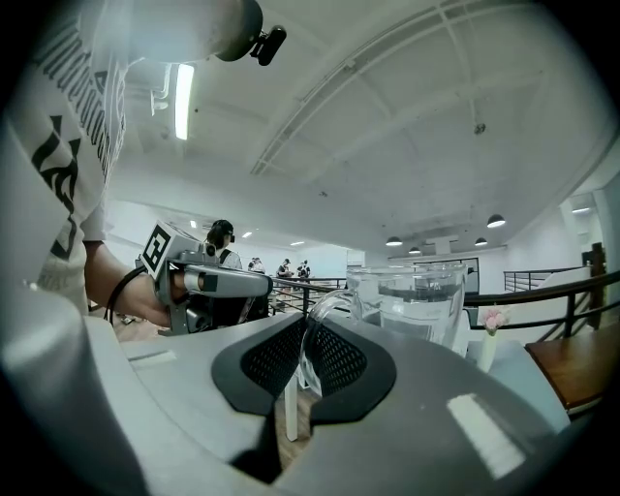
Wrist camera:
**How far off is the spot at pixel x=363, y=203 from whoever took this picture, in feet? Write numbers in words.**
Fifteen feet.

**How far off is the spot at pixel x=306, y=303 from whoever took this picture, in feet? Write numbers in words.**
Seven feet.

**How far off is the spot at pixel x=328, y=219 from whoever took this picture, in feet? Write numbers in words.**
Fifteen feet.

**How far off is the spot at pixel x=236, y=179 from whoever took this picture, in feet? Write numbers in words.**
Ten feet.

